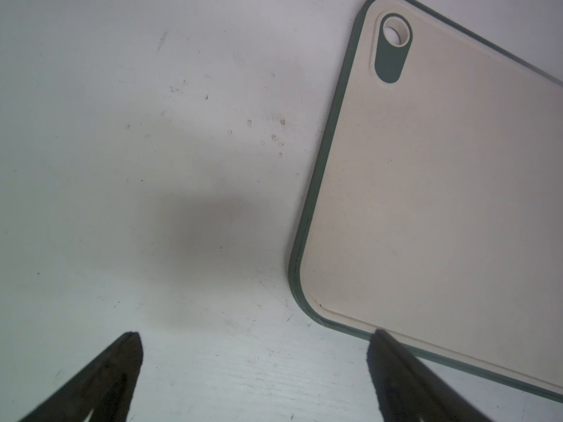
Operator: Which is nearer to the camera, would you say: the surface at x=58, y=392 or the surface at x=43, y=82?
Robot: surface at x=58, y=392
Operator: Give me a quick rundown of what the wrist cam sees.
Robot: A pale, flat board with a dark green rim lies on a white surface, running out of frame on the right. The surface has scattered specks and a soft shadow on it. Two dark gripper fingers show at the bottom edge.
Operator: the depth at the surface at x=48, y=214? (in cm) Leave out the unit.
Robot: 13.8
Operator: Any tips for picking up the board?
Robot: Grip it by the rim or the hole.
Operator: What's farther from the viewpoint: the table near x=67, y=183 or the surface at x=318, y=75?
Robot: surface at x=318, y=75
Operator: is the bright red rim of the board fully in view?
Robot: The rim is dark green, not red, and it's cut off by the frame.
